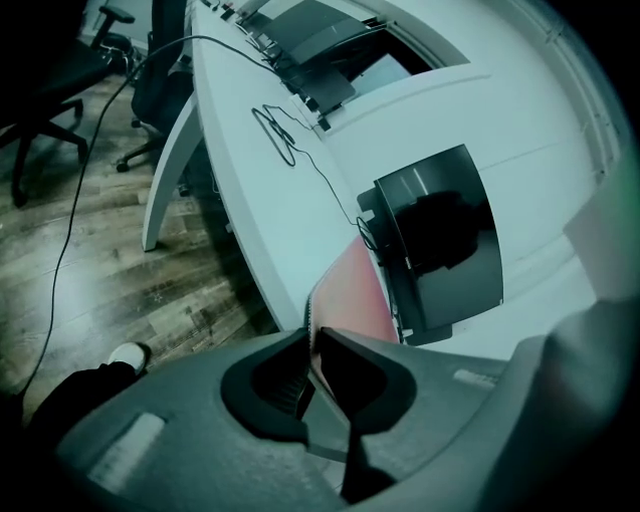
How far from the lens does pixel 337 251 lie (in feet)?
0.717

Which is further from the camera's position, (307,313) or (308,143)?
(308,143)

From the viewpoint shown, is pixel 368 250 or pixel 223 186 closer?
pixel 223 186

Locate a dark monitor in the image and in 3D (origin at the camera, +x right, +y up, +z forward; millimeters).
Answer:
[440,235], at (413, 70, 440)

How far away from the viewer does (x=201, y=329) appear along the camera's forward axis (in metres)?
0.587

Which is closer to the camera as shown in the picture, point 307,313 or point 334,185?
point 307,313

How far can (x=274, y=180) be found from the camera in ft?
0.453

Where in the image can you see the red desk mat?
[353,295]

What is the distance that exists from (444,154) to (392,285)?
559mm

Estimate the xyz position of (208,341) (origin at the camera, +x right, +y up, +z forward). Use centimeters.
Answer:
(-55.0, -42.9, 59.2)

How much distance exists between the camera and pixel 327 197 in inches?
11.12

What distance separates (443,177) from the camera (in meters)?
0.391

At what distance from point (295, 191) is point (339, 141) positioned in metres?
0.705

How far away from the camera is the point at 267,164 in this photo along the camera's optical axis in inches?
5.36

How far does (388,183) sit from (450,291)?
460 mm

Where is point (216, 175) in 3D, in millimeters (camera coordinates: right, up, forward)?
(-82, 64, 97)

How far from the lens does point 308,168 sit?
0.826 feet

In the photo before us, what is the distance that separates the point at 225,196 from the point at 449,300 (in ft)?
2.324

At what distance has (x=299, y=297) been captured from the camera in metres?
0.123
